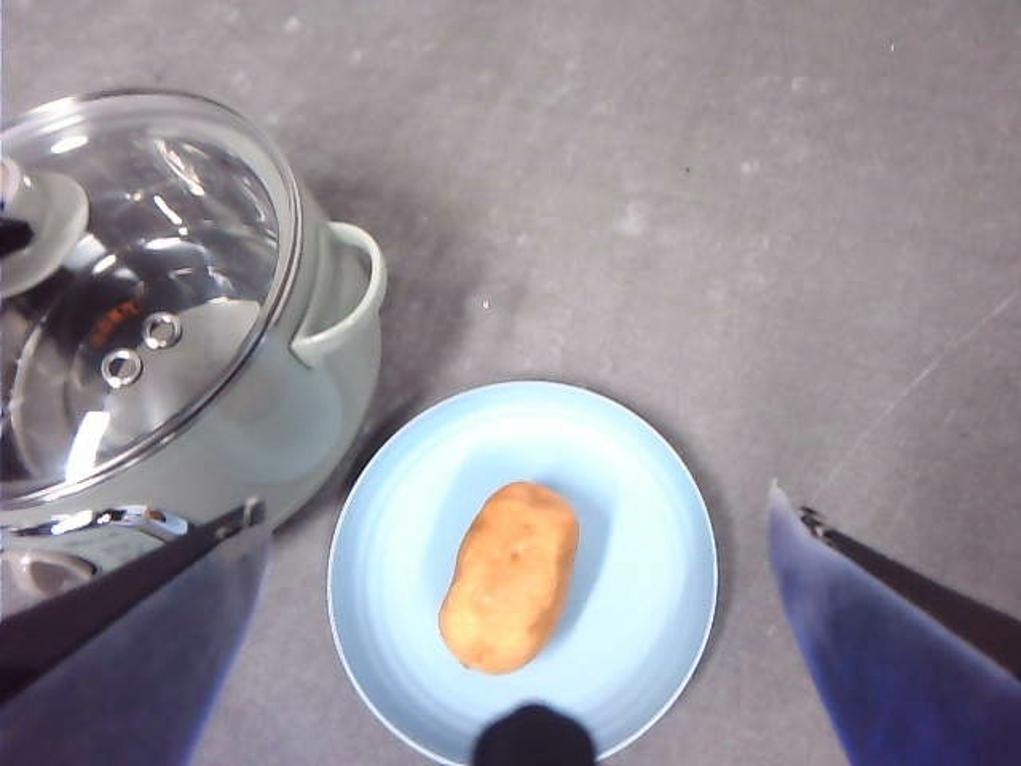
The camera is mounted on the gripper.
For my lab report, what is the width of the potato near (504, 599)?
Approx. 5.4 centimetres
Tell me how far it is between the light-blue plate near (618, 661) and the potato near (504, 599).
Approx. 7.3 centimetres
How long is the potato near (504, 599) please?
Approx. 9.1 centimetres
